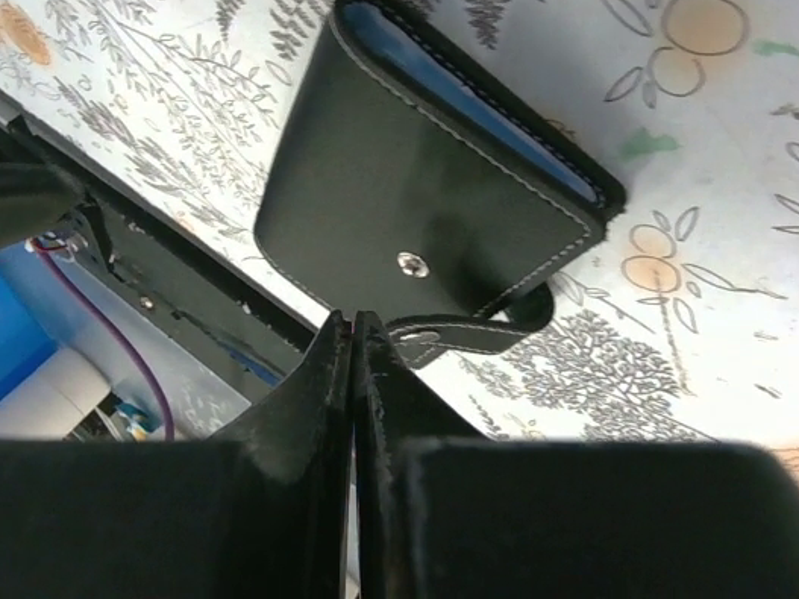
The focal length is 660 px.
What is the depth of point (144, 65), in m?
0.227
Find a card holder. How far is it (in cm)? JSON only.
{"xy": [434, 197], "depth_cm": 15.1}
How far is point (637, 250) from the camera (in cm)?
14.7
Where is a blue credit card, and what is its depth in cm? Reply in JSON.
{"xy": [376, 31], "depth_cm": 13.8}
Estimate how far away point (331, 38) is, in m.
0.140
